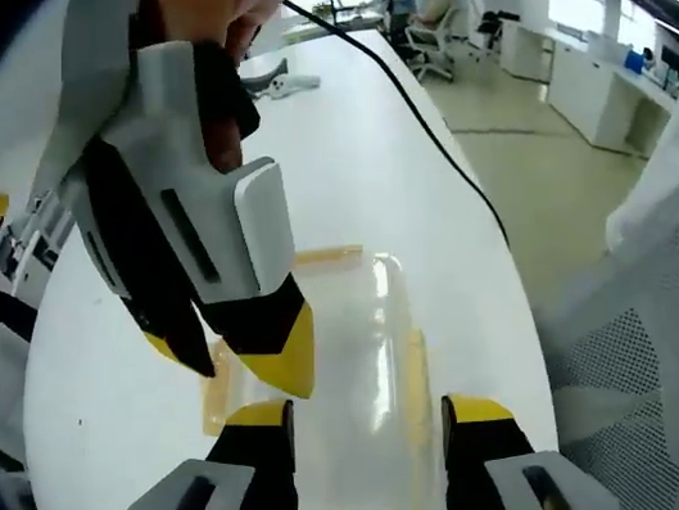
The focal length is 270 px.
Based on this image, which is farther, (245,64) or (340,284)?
(245,64)

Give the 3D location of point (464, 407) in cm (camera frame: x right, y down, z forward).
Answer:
(4.4, 5.5, 8.0)

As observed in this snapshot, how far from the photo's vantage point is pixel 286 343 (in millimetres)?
86

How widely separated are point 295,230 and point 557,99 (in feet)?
9.585

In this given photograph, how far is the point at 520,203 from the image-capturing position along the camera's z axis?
119.5cm

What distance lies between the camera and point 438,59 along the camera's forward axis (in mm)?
2450

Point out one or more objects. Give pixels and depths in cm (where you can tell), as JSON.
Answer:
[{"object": "black cable", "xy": [425, 126]}, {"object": "white table", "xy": [339, 143], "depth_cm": 39.3}, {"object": "clear plastic food container", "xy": [354, 351]}, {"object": "white mesh chair", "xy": [673, 351]}]

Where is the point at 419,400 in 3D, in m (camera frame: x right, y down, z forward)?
(0.055, 0.104, 0.170)

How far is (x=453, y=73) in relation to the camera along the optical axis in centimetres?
238.7

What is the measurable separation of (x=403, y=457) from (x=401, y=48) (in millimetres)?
2943

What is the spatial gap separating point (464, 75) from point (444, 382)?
131.07 inches

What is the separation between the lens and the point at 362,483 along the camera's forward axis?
145 millimetres

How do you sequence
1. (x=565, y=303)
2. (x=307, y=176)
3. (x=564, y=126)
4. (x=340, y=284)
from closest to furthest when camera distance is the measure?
(x=565, y=303) < (x=340, y=284) < (x=307, y=176) < (x=564, y=126)

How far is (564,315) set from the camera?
0.536 ft

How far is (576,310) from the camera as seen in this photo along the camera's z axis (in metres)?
0.150

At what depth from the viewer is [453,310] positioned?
209mm

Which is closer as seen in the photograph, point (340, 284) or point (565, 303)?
point (565, 303)

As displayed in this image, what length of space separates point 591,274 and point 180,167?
9.22 inches
